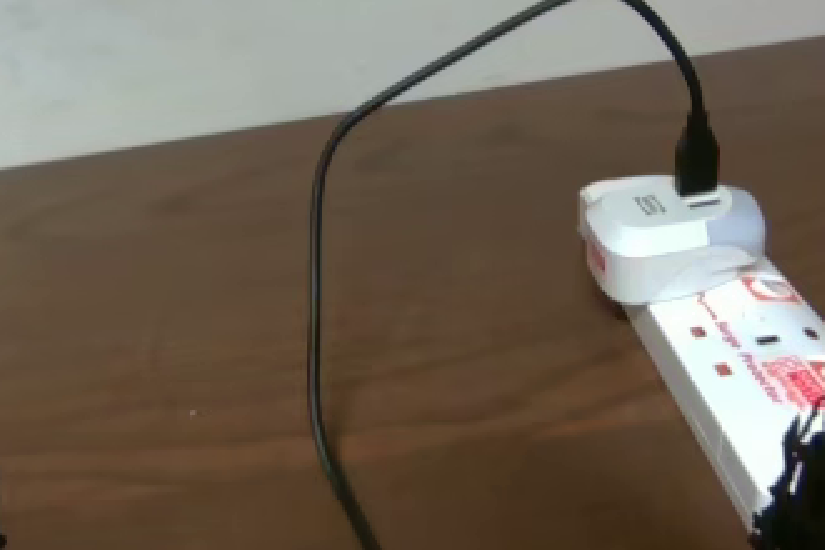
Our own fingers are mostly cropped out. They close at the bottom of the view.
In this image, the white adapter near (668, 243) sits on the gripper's right.
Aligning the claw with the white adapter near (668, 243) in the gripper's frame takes 13 centimetres to the right and 8 centimetres down.
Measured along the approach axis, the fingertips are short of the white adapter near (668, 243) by 24 centimetres.
